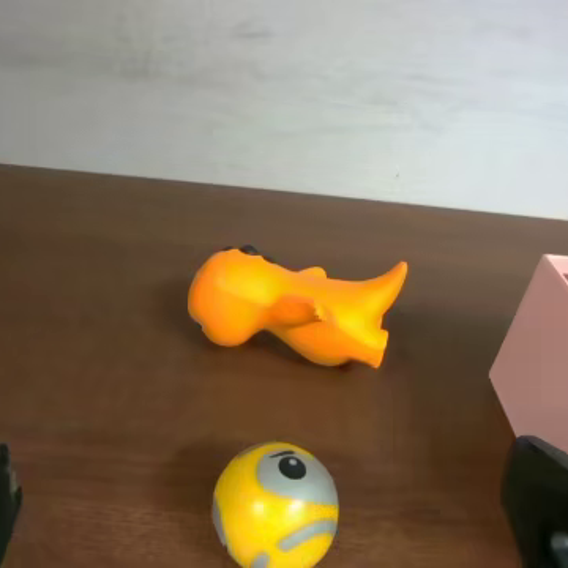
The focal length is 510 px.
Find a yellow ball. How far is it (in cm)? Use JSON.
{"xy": [275, 502], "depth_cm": 21.7}
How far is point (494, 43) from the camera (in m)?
0.526
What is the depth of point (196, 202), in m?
0.571
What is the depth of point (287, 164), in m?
0.606
